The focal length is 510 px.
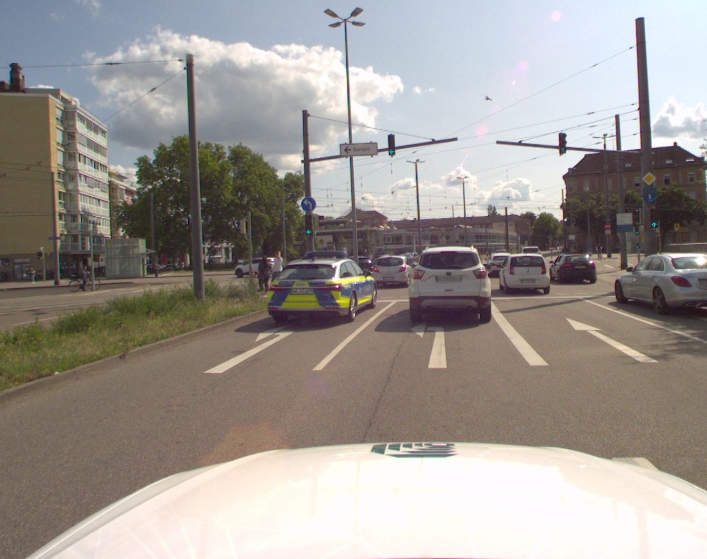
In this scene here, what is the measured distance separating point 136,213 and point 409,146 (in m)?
61.1

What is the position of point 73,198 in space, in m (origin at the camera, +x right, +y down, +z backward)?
(-36.62, -10.74, -71.54)

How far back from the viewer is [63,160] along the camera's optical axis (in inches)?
2800

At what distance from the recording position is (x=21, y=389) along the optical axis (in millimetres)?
6108

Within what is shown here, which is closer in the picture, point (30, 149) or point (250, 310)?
point (250, 310)

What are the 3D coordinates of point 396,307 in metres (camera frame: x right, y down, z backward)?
(1.30, 0.78, -14.75)

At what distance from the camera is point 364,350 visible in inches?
327

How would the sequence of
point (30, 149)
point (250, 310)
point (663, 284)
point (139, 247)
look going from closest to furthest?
point (663, 284) → point (250, 310) → point (139, 247) → point (30, 149)

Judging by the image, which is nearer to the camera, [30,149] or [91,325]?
[91,325]

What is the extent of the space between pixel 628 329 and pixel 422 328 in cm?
401

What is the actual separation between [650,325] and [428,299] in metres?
4.49

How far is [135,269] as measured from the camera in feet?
189

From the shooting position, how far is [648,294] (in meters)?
12.2

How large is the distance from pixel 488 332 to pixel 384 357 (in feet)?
9.74

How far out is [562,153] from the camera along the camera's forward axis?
19454 mm

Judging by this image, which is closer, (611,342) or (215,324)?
(611,342)

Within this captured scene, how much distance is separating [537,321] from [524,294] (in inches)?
299

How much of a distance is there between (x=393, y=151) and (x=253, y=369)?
47.6 feet

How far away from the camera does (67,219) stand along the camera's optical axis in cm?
7167

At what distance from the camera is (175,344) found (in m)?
9.31

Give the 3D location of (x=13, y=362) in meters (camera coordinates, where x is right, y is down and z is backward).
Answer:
(-4.42, 1.06, -7.34)

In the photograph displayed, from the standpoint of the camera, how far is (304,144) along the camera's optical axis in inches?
801

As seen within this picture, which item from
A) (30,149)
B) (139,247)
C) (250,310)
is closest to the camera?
(250,310)
